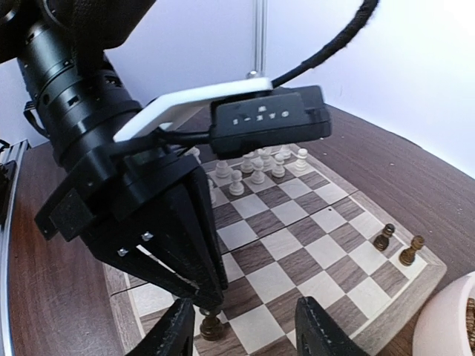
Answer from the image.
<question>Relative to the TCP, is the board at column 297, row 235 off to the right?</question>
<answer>yes</answer>
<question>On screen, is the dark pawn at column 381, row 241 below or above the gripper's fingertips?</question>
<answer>The dark pawn at column 381, row 241 appears above the gripper's fingertips in the picture.</answer>
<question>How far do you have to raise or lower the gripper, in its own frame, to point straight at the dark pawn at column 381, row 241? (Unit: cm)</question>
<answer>It's 5.4 cm down in the gripper's frame.</answer>
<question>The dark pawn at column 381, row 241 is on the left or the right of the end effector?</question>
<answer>The dark pawn at column 381, row 241? right.</answer>
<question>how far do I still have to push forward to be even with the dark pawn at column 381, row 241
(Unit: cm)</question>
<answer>Roughly 10.4 cm ahead of the tips.</answer>
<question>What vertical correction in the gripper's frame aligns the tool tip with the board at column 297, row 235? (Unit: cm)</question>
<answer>Go 5.8 cm down.</answer>
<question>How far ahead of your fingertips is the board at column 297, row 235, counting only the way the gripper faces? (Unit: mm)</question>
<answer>Still 127 mm.</answer>
